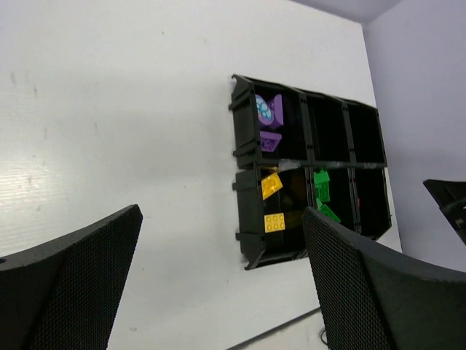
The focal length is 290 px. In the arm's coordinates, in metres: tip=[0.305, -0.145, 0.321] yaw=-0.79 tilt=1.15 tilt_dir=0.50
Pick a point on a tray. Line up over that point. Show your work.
Tray: at (244, 198)
Going straight down, the gripper lands at: (118, 222)
Gap right in the image ≈ 0.199 m
Gap up in the image ≈ 0.046 m
Image right, in the arm's axes = (cos(yaw), sin(yaw)) = (cos(-0.79), sin(-0.79)) = (0.704, -0.710)
Image up, in the arm's axes = (-sin(yaw), cos(yaw)) = (0.710, 0.704)
Move = gap right * image right + gap up * image up = 0.199 * (0.704, -0.710) + 0.046 * (0.710, 0.704) = (0.173, -0.109) m
Goal = tip + move = (0.305, -0.145) + (0.173, -0.109) = (0.478, -0.254) m
Length of the move = sqrt(0.173^2 + (-0.109)^2) = 0.204 m
Lined up before moving (within 0.02 m)? 0.204 >= 0.02, so no
